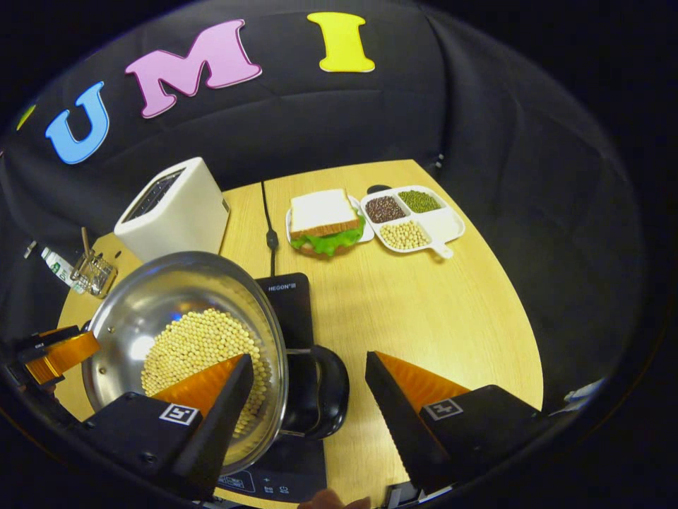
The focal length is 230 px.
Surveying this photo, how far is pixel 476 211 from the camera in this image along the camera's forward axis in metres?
0.729

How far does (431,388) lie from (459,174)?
83.5 cm

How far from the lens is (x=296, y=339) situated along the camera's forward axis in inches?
8.39

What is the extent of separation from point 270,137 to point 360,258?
0.497 meters

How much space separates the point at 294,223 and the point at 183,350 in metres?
0.252

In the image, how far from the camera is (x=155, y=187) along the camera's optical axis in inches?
11.83

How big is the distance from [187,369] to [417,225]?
381 mm

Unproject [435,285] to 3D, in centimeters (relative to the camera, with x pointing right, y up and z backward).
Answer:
(13.0, -4.6, -28.4)

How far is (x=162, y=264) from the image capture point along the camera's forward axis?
20.1 centimetres

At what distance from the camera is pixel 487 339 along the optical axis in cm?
22.1

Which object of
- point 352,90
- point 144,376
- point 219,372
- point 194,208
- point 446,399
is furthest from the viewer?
point 352,90

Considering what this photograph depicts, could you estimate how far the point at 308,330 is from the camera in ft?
0.719

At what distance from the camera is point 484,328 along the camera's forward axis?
9.12 inches

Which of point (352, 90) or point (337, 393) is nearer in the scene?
point (337, 393)

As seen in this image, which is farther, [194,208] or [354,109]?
[354,109]

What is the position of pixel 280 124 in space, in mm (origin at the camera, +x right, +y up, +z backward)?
(-148, 418, -530)

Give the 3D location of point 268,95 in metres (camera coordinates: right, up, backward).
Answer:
(-0.165, 0.490, -0.448)

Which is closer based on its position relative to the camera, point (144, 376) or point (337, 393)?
point (337, 393)

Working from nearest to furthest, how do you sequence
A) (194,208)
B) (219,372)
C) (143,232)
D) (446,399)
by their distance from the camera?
(446,399) → (219,372) → (143,232) → (194,208)

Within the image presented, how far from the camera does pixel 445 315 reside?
0.254m

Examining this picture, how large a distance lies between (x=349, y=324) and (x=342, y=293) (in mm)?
50

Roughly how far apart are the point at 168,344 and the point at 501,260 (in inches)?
38.92

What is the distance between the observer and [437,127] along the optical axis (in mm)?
619
